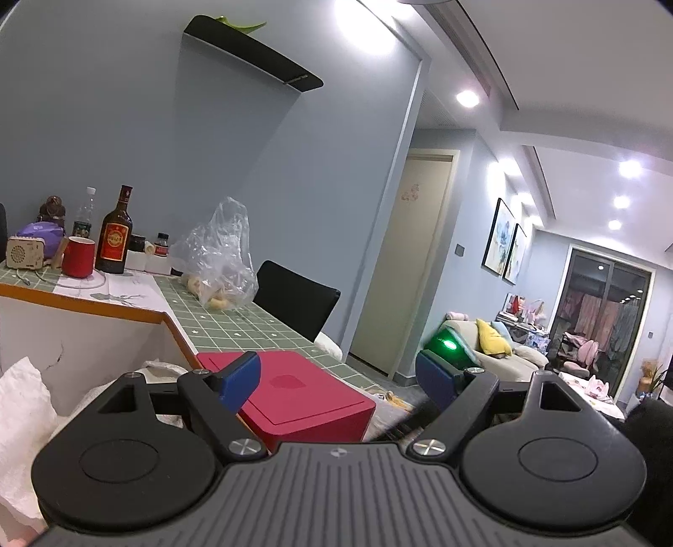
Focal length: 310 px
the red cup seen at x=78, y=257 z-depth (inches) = 22.0
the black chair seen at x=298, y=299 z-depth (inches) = 35.9
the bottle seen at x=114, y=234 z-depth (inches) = 27.5
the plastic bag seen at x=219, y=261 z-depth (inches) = 30.2
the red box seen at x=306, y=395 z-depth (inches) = 9.3
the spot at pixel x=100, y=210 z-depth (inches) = 30.5
